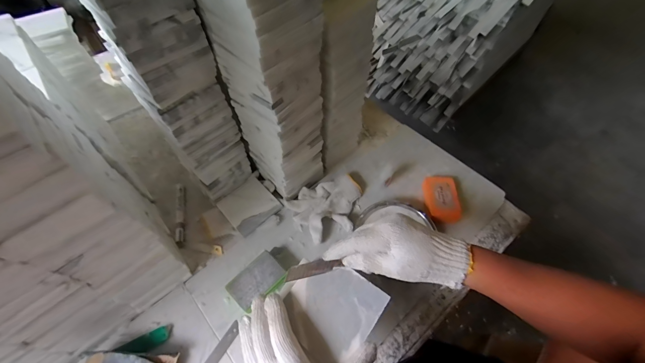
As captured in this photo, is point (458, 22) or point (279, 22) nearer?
point (279, 22)

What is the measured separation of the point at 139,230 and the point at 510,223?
0.688 m

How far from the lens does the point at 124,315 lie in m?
0.492

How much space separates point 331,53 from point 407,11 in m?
1.381

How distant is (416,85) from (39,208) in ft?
5.727

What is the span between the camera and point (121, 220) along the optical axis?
36.7cm

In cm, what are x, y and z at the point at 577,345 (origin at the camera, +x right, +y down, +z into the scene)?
(27.7, 17.8, 31.4)

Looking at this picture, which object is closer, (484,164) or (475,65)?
(475,65)

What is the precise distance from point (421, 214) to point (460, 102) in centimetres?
137.5

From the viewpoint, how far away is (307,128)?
0.489 m

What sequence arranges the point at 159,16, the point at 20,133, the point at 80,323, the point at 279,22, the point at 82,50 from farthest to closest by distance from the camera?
the point at 82,50
the point at 80,323
the point at 159,16
the point at 279,22
the point at 20,133

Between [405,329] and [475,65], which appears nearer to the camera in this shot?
[405,329]

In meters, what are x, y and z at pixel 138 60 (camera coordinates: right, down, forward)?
(-0.229, -0.151, 0.359)

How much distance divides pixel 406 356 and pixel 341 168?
382mm

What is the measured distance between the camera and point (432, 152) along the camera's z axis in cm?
70.4

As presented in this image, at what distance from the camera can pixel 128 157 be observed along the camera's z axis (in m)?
0.715

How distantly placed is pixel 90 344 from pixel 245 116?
18.07 inches

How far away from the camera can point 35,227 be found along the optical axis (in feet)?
0.997

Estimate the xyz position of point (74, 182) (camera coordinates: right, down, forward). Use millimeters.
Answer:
(-260, 1, 302)

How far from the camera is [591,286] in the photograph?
0.296 metres

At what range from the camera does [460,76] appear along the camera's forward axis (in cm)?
152.7

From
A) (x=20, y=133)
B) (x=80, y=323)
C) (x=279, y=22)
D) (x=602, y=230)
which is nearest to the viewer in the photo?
(x=20, y=133)

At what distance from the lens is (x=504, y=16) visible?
1389 millimetres
